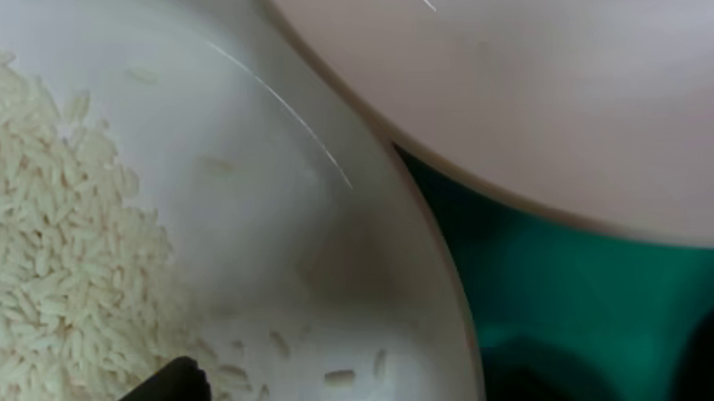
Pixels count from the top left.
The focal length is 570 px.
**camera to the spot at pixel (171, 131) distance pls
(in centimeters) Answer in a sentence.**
The camera sees the spot at pixel (171, 131) at a depth of 10.3 cm.

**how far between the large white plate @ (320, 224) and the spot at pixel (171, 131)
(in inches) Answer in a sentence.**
The Euclidean distance from the large white plate @ (320, 224) to the spot at pixel (171, 131) measures 1.3 in.

